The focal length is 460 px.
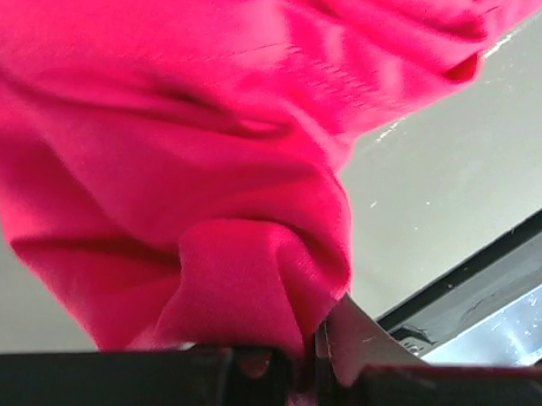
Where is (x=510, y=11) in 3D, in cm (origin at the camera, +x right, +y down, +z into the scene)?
(7.6, -6.1, 14.1)

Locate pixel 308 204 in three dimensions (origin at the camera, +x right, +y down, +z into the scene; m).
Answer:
(0.009, 0.000, 0.106)

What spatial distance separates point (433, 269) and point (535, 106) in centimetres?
14.6

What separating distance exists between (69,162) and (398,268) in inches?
9.22

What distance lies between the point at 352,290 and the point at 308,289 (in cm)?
21.3

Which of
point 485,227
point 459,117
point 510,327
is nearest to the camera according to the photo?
point 459,117

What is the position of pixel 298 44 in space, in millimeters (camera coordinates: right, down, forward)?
(7, -41, 119)

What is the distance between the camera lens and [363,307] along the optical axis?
0.334 meters

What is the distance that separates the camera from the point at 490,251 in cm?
34.9

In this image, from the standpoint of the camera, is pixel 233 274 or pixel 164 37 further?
pixel 164 37

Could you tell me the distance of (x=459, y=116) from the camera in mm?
206

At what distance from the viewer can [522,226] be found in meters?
0.334

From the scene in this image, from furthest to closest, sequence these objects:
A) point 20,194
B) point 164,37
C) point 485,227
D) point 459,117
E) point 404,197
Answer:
point 485,227, point 404,197, point 459,117, point 20,194, point 164,37

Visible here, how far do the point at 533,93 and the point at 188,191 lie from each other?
0.181 meters

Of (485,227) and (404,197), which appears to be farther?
(485,227)

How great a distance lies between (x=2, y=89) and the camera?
12.0cm

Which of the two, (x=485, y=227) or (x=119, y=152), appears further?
(x=485, y=227)

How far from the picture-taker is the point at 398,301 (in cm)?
35.3

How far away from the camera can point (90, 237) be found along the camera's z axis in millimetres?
131

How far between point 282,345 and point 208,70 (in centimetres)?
6.9

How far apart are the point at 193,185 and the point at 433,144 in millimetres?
141

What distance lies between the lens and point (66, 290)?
0.427 feet

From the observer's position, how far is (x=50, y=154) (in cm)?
12.8
